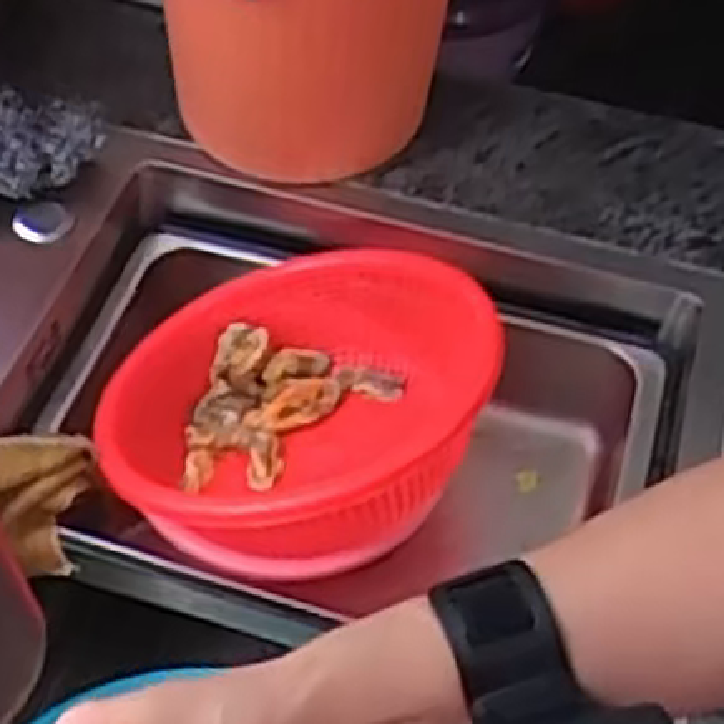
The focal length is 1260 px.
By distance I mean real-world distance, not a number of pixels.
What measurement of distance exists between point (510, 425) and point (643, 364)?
101mm

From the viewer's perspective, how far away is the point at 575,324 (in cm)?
78.7

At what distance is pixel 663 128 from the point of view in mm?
859

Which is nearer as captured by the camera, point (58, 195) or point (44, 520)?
point (44, 520)

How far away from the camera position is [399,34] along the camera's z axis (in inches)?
29.27

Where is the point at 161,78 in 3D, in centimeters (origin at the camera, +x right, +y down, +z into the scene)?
(-13.8, -19.6, 86.0)

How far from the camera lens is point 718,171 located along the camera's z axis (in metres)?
0.833

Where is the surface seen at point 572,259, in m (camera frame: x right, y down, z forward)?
(0.127, -0.063, 0.784)

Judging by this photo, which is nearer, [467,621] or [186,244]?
[467,621]

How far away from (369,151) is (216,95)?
0.122m

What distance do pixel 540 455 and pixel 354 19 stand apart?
0.306 metres

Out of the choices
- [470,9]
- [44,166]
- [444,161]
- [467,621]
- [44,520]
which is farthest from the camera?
[470,9]

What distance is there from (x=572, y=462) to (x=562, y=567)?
15.74 inches

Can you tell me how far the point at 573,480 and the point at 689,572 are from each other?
39.4cm

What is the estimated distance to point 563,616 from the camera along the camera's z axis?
430 millimetres

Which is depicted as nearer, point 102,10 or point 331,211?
point 331,211

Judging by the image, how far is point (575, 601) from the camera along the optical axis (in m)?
0.430

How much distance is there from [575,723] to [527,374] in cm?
42.5

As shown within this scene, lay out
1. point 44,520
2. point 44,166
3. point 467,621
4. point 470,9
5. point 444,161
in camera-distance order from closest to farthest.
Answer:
point 467,621 < point 44,520 < point 44,166 < point 444,161 < point 470,9

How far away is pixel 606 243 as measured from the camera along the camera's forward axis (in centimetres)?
78.8

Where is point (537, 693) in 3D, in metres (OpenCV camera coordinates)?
(0.056, 0.108, 0.419)

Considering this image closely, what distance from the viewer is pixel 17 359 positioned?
0.711m

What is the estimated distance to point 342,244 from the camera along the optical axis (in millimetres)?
796
